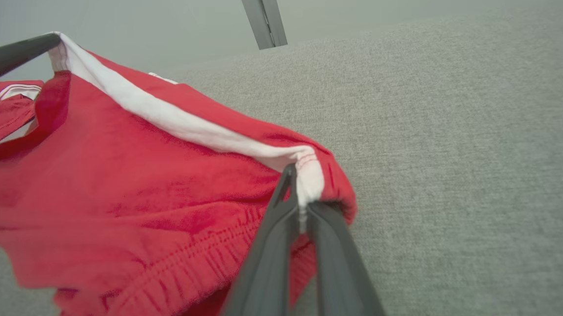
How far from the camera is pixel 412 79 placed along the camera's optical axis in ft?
0.573

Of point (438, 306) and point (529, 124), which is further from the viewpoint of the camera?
point (529, 124)

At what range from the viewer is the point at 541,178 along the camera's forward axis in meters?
0.103

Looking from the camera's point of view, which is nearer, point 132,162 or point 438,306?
point 438,306

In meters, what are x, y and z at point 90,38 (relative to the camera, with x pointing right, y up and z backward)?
(-0.511, 0.322, -0.646)

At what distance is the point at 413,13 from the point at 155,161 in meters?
0.592

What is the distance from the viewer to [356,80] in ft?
0.625

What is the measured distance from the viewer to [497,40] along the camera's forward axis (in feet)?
0.603

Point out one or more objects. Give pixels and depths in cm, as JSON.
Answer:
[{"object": "garment", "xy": [127, 181], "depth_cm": 15.5}]

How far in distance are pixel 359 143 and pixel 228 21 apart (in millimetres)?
559

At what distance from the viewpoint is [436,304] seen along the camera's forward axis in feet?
0.285

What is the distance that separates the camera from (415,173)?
0.399 ft

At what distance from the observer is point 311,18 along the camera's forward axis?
541mm

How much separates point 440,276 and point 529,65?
17.0 cm

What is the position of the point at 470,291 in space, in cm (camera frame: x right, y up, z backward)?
(7.0, -5.0, -8.6)

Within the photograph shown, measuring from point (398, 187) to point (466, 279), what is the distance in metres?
0.046

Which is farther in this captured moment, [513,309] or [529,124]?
[529,124]

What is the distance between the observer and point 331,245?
2.61 inches
